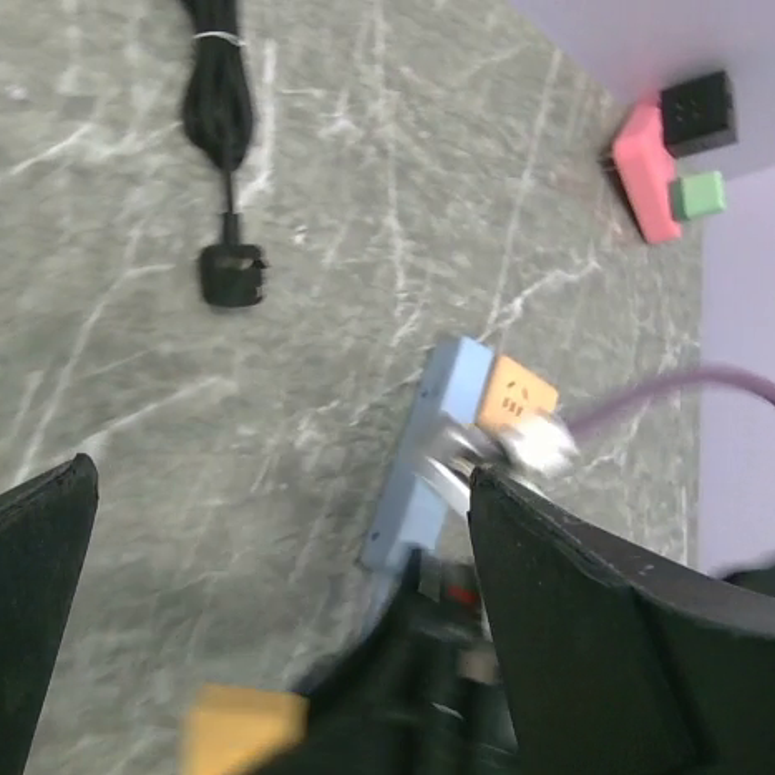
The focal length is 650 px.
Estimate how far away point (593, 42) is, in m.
0.614
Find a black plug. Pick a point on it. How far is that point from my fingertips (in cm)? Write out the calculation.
Where the fingertips would meet: at (280, 478), depth: about 14.9 cm
Black plug: at (233, 268), depth: about 36.3 cm
Ahead = object depth - fingertip depth = 36.3 - 14.9 = 21.4 cm
Right of the fingertips: about -3.5 cm
Down from the fingertips: about -9.2 cm
Total distance = sqrt(ahead^2 + right^2 + down^2) = sqrt(21.4^2 + (-3.5)^2 + (-9.2)^2) = 23.6 cm
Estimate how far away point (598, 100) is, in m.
0.663
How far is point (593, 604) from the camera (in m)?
0.085
